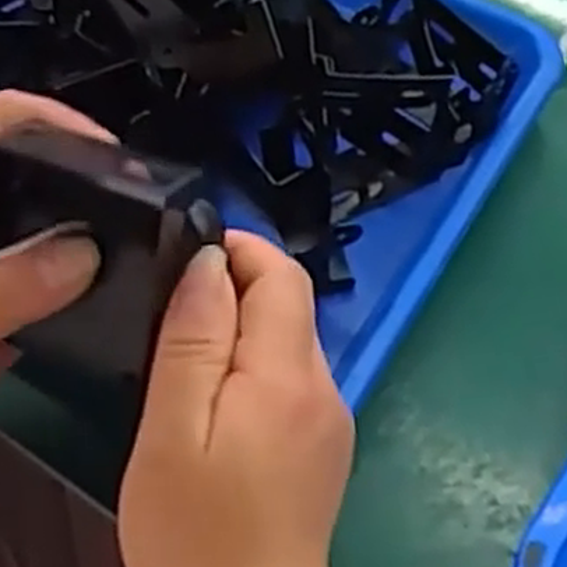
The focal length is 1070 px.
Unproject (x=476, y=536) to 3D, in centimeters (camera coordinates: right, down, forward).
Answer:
(7.1, 9.2, 40.2)

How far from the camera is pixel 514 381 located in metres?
0.46

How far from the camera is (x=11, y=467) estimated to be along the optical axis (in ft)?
2.07

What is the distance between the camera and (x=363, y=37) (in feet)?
1.58

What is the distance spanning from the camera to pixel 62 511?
2.080ft

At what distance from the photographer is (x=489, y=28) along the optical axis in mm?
498

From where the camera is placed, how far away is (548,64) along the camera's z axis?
1.584 ft

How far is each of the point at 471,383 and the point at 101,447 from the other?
0.15m

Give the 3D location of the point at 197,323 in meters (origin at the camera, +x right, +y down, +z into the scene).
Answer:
(-0.024, 0.011, 0.306)

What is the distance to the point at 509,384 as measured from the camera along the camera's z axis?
456 mm

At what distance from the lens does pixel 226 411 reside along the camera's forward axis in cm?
30.1

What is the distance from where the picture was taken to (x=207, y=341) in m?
0.30

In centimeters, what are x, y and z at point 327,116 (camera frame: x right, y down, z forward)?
(1.8, -6.9, 43.5)
